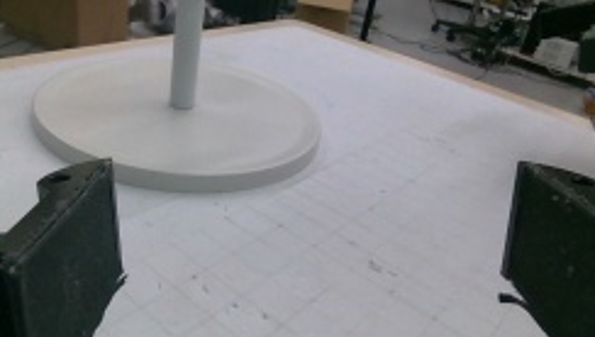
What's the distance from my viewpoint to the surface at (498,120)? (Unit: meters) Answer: approximately 0.525 m
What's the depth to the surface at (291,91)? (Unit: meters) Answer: approximately 0.495 m
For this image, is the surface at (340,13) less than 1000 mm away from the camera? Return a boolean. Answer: false
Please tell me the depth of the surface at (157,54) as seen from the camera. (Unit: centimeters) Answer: approximately 52.2 cm
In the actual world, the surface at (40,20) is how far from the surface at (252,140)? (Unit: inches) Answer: approximately 86.4 in
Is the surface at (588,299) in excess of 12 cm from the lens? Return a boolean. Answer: false
